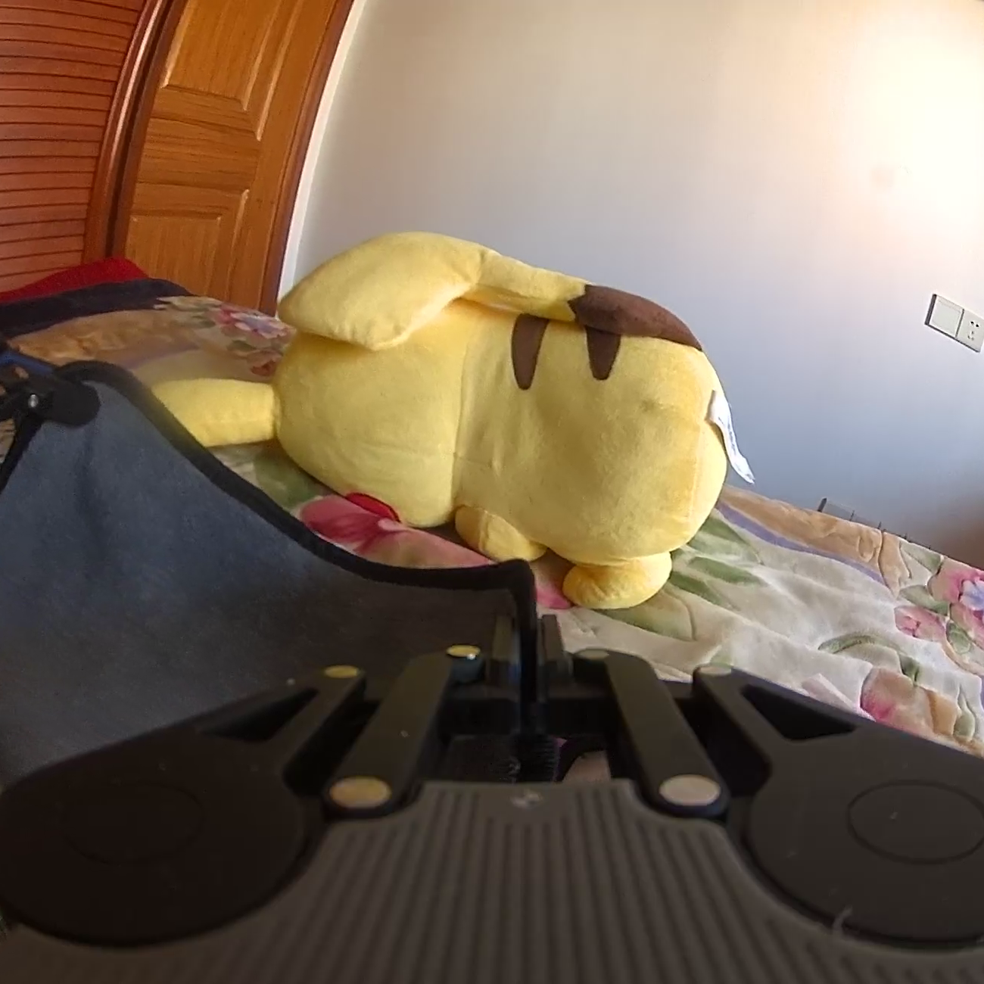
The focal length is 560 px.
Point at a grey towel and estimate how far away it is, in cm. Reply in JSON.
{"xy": [228, 599], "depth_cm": 18.2}
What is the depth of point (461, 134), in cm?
130.2
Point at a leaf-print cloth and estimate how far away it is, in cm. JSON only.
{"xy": [855, 616], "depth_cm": 46.5}
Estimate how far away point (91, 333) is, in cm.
51.2
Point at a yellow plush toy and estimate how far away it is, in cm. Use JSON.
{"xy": [447, 381], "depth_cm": 40.4}
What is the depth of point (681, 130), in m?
1.11
